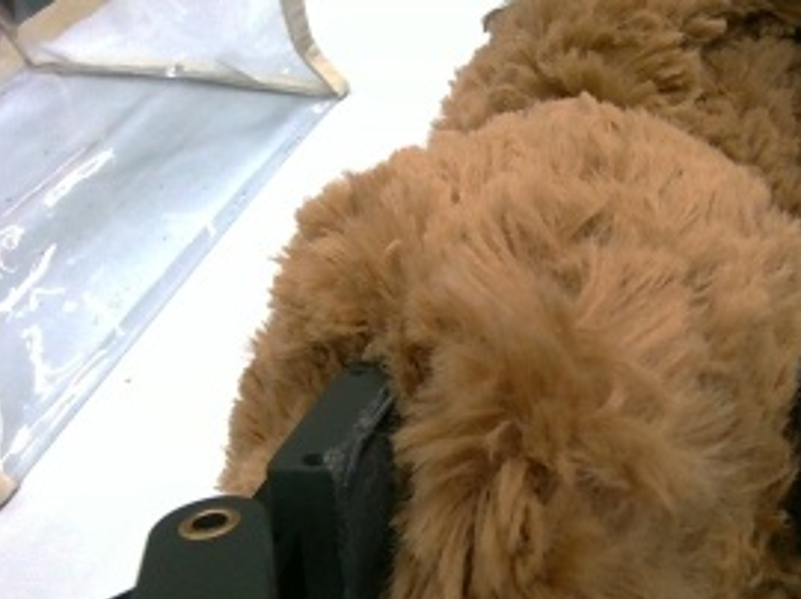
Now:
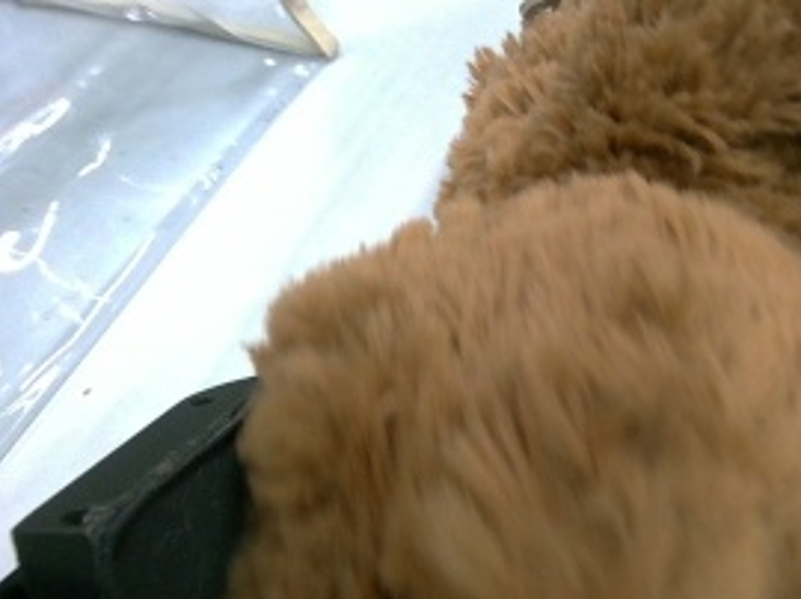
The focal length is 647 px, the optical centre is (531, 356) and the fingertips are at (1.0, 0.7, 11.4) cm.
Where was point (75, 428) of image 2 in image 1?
[117, 410]
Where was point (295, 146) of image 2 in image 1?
[310, 171]
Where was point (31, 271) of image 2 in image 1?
[82, 286]
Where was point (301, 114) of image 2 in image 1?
[315, 144]
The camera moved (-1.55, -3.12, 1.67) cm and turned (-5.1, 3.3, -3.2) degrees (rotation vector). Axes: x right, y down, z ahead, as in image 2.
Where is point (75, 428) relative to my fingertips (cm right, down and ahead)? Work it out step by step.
Match in image 1: (117, 410)
Lens distortion: small
With the camera's turn undone = (117, 410) rotated by (5.1, -3.3, 3.2) degrees = (62, 328)
Shift in y = 328 - 428 = -100 px
Pixels from centre = 328 - 356 = -28 px
Depth = (focal length · move down - pixels from centre · move ahead) / shift = (647 · (-3.12) - (-28) · 1.67) / (-100) = (-2018.64 - (-46.76)) / (-100) = -1971.88 / (-100) = 19.7 cm
Right of the camera = (x - centre x) · depth / focal length = (75 - 531) · 19.7 / 647 = -13.9 cm
Down from the camera = (y - centre y) · depth / focal length = (428 - 356) · 19.7 / 647 = 2.2 cm
Offset = (right, down, depth) - fingertips = (-13.9, 2.2, 19.7) - (1.0, 0.7, 11.4) = (-14.9, 1.5, 8.3) cm
Is that point where the fingertips would close? no
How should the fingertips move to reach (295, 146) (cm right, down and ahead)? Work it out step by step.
Match in image 1: (310, 171)
Lens distortion: small
With the camera's turn undone = (310, 171) rotated by (5.1, -3.3, 3.2) degrees = (273, 88)
Shift in y = 88 - 146 = -58 px
Pixels from centre = 88 - 356 = -268 px
Depth = (focal length · move down - pixels from centre · move ahead) / shift = (647 · (-3.12) - (-268) · 1.67) / (-58) = (-2018.64 - (-447.56)) / (-58) = -1571.08 / (-58) = 27.1 cm
Right of the camera = (x - centre x) · depth / focal length = (295 - 531) · 27.1 / 647 = -9.9 cm
Down from the camera = (y - centre y) · depth / focal length = (146 - 356) · 27.1 / 647 = -8.8 cm
Offset = (right, down, depth) - fingertips = (-9.9, -8.8, 27.1) - (1.0, 0.7, 11.4) = (-10.9, -9.5, 15.7) cm
Is that point where the fingertips would close? no
